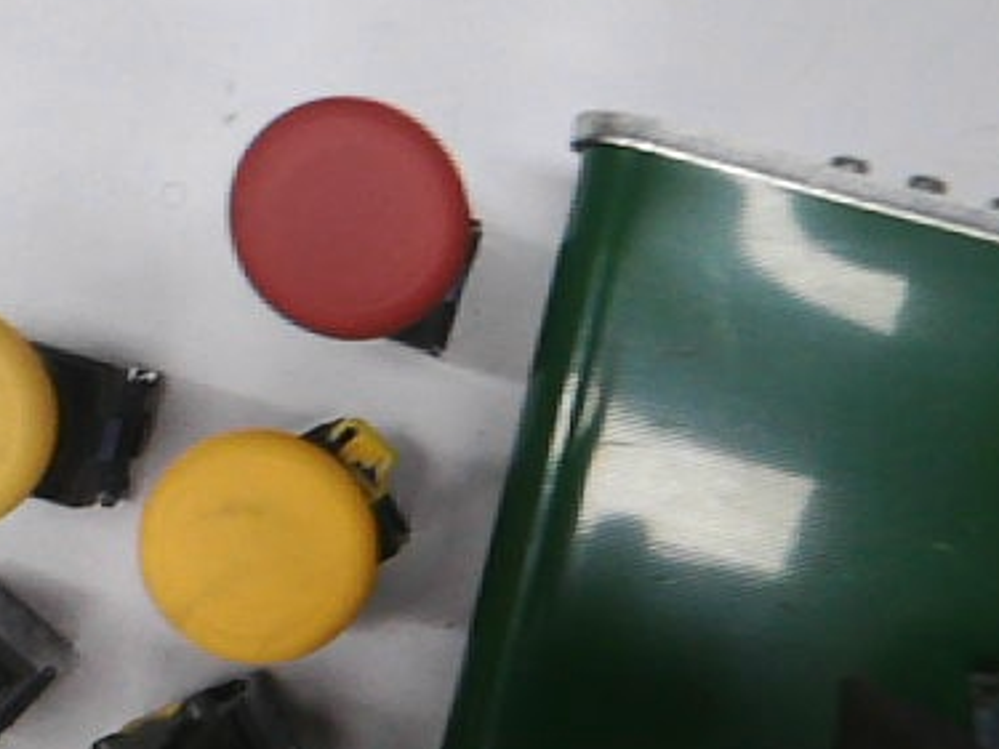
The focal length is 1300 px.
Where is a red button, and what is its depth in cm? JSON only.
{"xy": [347, 193], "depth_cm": 20.5}
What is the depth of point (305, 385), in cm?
28.2
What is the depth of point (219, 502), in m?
0.21
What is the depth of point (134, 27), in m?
0.28
